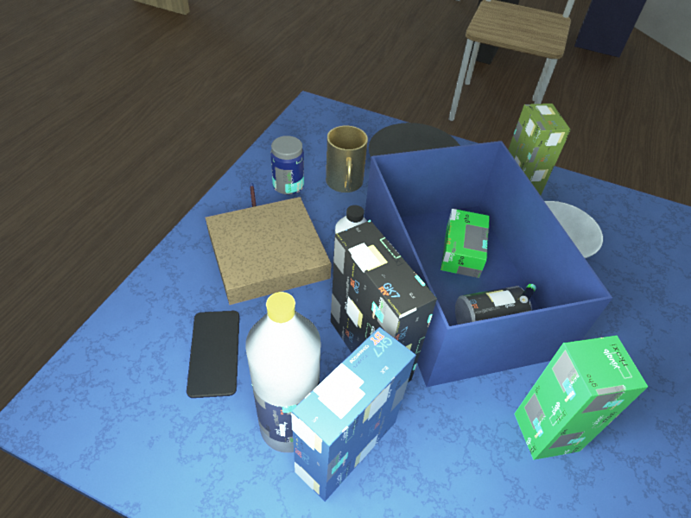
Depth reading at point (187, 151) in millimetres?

2445 mm.

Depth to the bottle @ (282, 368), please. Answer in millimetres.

586 mm.

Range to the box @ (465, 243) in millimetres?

979 mm.

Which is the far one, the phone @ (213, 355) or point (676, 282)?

Point (676, 282).

